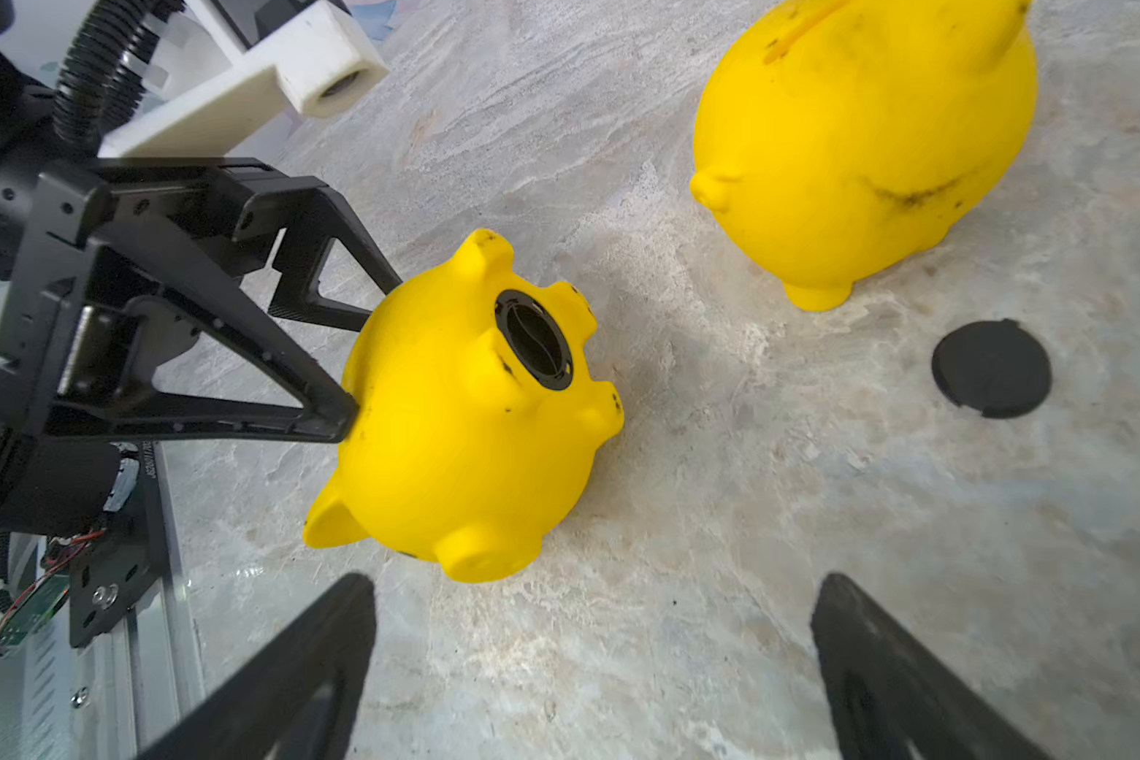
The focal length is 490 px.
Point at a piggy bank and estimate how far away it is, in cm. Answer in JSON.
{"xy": [486, 417], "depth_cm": 16.0}
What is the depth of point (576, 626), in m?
0.20
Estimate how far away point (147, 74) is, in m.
0.16
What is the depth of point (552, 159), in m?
0.34
